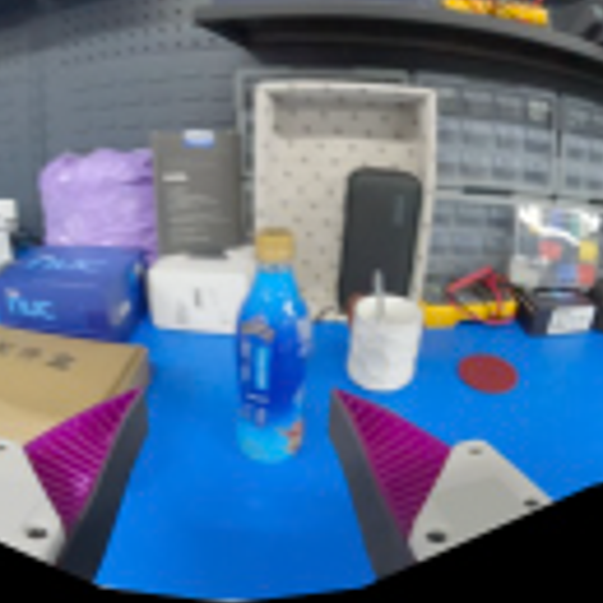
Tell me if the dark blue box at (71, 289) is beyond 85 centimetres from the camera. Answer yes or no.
No
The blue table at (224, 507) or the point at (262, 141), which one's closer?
The blue table at (224, 507)
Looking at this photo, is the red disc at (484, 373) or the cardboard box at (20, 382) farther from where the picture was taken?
The red disc
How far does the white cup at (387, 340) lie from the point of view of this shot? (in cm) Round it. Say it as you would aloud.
Forty-four centimetres
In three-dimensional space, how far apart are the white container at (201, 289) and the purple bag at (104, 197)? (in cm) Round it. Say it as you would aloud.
Twenty-four centimetres
